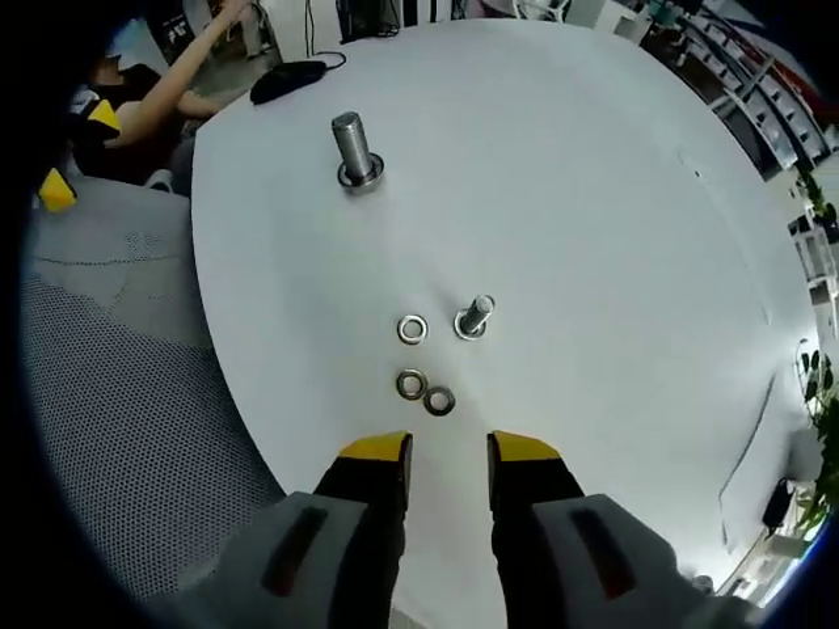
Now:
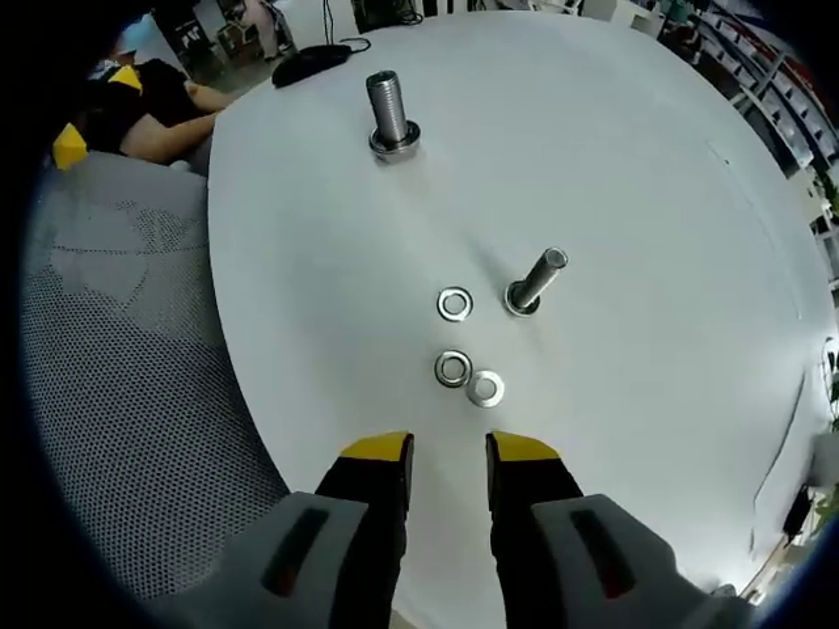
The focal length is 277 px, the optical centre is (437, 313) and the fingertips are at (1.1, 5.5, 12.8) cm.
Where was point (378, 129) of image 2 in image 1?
[345, 165]
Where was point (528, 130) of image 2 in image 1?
[493, 155]
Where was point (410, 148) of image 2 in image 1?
[377, 181]
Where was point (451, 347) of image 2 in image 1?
[410, 366]
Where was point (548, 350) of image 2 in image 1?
[496, 368]
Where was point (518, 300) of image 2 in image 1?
[465, 327]
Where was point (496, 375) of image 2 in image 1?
[449, 390]
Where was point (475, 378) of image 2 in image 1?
[430, 392]
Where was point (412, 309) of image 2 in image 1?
[376, 334]
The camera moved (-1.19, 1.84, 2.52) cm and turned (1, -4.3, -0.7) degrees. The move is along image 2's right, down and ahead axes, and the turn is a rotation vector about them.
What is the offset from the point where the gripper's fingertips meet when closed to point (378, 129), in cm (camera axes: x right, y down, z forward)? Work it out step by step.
Same point in image 1: (345, 165)
Lens distortion: too large to triangulate
Depth by eye ≈ 15.3 cm
Right of the camera ≈ -4.0 cm
Down from the camera ≈ -12.4 cm
From the fingertips = (right, down, depth) - fingertips = (-4.0, -12.4, 15.3) - (1.1, 5.5, 12.8) = (-5.1, -17.9, 2.5) cm
Would closing now pinch that exact spot? no
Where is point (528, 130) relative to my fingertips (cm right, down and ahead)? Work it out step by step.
Same point in image 1: (493, 155)
Lens distortion: too large to triangulate
Depth by eye ≈ 17.9 cm
Right of the camera ≈ 7.4 cm
Down from the camera ≈ -14.8 cm
From the fingertips = (right, down, depth) - fingertips = (7.4, -14.8, 17.9) - (1.1, 5.5, 12.8) = (6.3, -20.3, 5.1) cm
Would closing now pinch that exact spot? no
